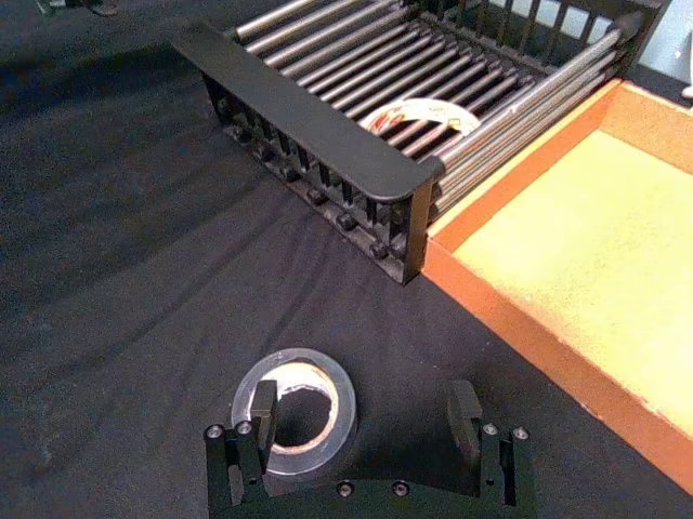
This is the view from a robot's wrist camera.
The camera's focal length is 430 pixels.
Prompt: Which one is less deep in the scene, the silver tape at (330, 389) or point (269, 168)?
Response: The silver tape at (330, 389).

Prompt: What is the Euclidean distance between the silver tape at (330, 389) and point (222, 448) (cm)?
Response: Just about 6.9 cm.

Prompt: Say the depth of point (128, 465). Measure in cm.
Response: It's roughly 21.5 cm from the lens.

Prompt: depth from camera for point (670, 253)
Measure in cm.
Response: Close to 26.0 cm.

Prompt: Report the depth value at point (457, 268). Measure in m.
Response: Approximately 0.231 m.

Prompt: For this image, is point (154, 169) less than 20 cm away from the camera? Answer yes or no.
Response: No.

